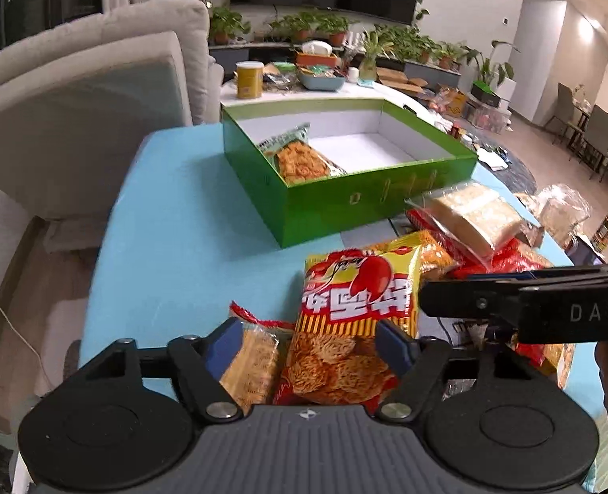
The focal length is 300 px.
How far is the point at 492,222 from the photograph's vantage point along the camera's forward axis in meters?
0.25

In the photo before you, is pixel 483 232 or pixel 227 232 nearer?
pixel 483 232

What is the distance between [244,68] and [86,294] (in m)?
0.87

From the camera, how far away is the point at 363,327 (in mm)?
164

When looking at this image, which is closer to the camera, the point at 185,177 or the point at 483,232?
the point at 483,232

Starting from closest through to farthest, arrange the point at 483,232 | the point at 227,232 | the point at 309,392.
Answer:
the point at 309,392 → the point at 483,232 → the point at 227,232

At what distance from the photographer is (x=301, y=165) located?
28.6cm

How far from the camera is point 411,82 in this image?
213.6cm

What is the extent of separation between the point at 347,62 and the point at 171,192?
3.822 feet

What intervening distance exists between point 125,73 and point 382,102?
0.41 meters

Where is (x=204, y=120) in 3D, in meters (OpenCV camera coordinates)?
(-0.241, -0.307, 0.647)

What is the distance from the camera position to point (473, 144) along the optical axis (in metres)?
1.03

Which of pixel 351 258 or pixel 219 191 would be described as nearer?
pixel 351 258

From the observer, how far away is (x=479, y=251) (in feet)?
0.75

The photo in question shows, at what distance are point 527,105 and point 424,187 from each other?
178.74 inches

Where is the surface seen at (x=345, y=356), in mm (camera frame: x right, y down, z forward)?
(23, 61, 158)

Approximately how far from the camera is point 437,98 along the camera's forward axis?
2.25m

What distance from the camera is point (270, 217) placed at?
27.9 centimetres

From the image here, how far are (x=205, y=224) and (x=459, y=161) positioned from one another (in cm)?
29.5

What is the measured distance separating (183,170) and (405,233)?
28.1cm

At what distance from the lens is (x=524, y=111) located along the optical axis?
3.10 metres

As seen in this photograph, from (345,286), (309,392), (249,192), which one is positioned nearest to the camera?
(309,392)

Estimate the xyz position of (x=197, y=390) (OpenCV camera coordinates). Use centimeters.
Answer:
(-2.8, 3.7, 6.7)
